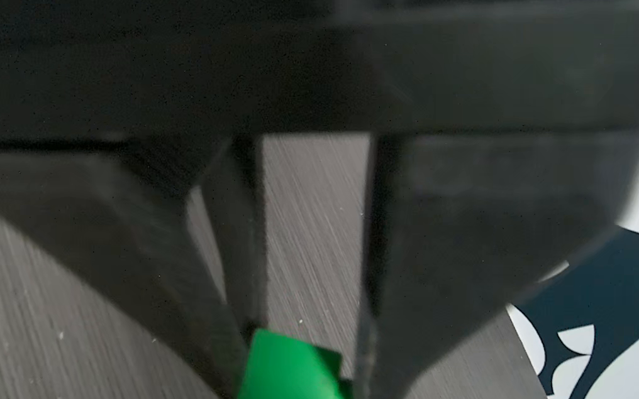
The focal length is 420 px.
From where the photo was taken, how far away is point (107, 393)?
0.506 ft

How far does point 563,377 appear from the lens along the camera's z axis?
0.531 metres

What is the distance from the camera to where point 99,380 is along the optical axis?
15.4 cm

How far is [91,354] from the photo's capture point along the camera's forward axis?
0.511 ft

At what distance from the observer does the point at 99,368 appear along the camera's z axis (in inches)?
6.13
